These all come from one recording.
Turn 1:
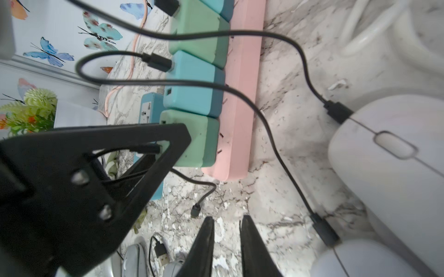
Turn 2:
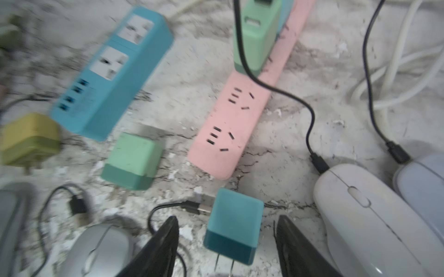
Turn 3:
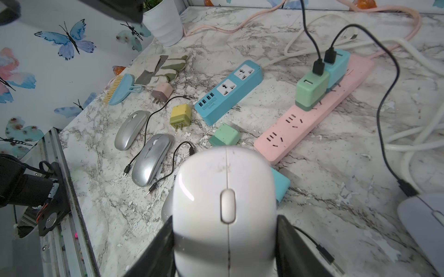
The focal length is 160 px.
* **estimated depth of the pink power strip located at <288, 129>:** 24.4 centimeters.
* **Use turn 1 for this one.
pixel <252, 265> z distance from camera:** 6.1 centimeters.
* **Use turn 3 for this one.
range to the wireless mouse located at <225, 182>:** 7.4 centimeters.
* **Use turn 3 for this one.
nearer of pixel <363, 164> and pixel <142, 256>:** Pixel <142, 256>.
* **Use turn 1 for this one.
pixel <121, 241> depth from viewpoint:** 7.5 centimeters.
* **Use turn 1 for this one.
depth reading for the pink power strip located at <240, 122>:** 12.9 centimeters.
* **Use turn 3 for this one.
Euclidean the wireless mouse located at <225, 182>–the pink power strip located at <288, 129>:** 20.1 centimeters.
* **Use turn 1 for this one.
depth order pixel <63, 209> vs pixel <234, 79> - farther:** Pixel <234, 79>.
